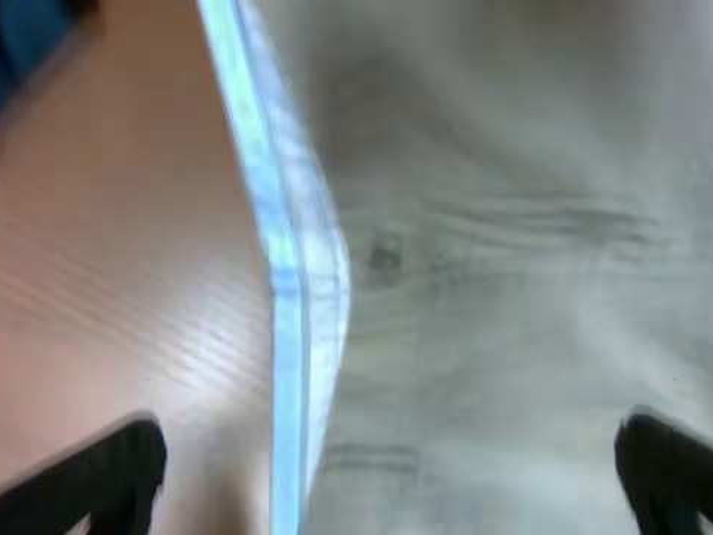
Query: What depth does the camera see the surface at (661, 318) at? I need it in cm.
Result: The depth is 25.6 centimeters.
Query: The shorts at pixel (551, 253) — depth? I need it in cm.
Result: It's roughly 24.8 centimeters from the lens.
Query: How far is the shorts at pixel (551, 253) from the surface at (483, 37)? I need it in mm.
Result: I'd say 113 millimeters.
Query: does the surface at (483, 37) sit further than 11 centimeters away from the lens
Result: Yes
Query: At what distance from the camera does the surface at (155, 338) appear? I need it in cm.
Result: Around 24.9 centimeters.
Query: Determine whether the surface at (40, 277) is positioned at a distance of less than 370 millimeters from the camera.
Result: Yes
